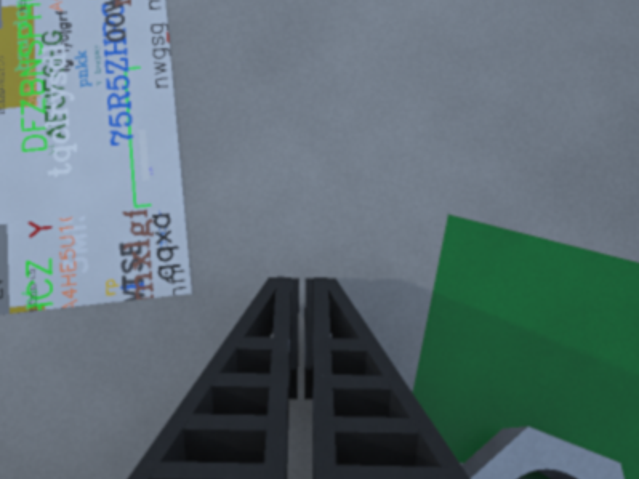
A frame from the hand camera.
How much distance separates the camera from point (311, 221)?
~152 millimeters
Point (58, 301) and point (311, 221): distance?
~47 millimeters
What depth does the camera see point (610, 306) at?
~153 millimeters
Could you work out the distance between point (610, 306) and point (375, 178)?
~48 millimeters
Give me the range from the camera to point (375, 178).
~155 millimeters
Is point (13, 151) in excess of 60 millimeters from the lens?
Yes
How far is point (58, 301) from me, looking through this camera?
~144 millimeters
